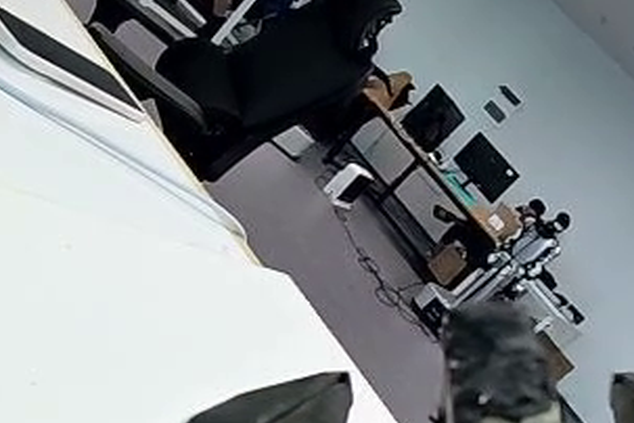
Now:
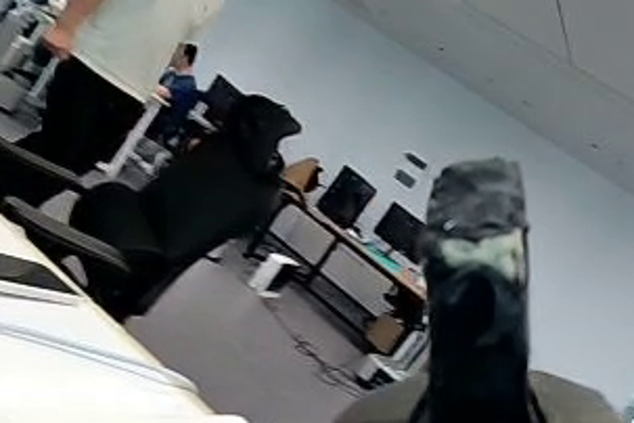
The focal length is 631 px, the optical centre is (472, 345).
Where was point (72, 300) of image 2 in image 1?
[134, 115]
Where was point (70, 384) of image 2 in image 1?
[113, 188]
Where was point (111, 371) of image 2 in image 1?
[163, 193]
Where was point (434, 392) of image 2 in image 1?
on the gripper
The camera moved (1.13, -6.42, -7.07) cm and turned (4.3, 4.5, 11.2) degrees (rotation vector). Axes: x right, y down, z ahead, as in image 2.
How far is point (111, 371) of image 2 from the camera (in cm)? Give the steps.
Same point in image 1: (163, 193)
Lens distortion: small
With the camera's turn undone = (163, 193) rotated by (-4.3, -4.5, -11.2) degrees = (83, 306)
Disparity in y = 306 − 371 = -65 px
Pixels from centre = 306 − 345 = -39 px
Depth = (focal length × move down − pixels from centre × move ahead) / disparity = (631 × (-6.42) − (-39) × (-7.07)) / (-65) = (-4051.02 − 275.73) / (-65) = -4326.75 / (-65) = 66.6 cm
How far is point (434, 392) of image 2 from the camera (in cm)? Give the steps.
Same point in image 1: it moves with the camera, so can't triangulate
Estimated depth ≈ 8.0 cm
